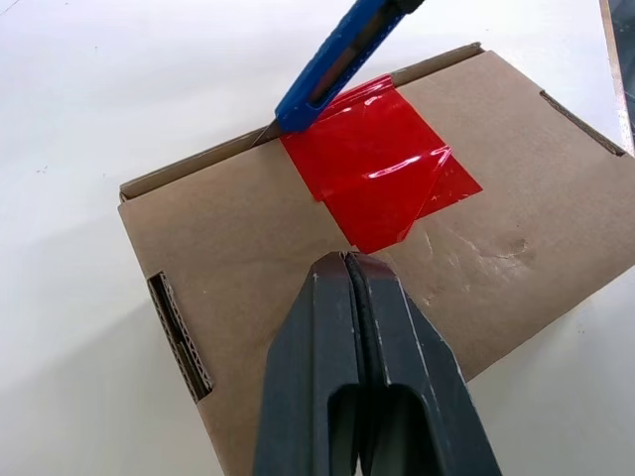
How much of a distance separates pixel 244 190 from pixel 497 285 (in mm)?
77

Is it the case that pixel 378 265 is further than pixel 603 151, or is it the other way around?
pixel 603 151

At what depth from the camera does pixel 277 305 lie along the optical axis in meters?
0.100

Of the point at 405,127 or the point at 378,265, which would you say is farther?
the point at 405,127

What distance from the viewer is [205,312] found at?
0.324 ft

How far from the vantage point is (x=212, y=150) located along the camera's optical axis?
13.0cm

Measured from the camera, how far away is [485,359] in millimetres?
95

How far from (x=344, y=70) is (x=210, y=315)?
0.264 ft

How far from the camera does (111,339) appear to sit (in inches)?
5.75

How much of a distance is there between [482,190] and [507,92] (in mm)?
52

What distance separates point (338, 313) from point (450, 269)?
5.2cm

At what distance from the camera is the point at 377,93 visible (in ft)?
0.478

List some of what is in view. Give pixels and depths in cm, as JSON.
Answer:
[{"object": "red tape", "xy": [378, 172], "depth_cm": 12.5}]

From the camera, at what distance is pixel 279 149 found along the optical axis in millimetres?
128

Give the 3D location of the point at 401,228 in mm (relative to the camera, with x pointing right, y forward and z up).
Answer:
(25, 113, 3)

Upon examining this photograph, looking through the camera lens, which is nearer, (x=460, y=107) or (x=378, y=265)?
(x=378, y=265)

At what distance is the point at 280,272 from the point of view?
0.105 metres

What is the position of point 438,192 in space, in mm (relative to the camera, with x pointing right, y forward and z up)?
(38, 121, 14)
